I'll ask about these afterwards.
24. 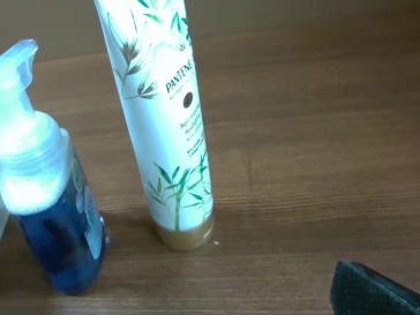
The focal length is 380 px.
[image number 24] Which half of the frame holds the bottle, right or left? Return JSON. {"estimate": "left"}
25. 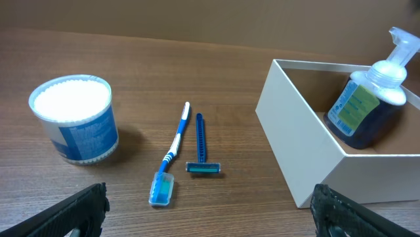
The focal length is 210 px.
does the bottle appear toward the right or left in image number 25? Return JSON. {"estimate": "right"}
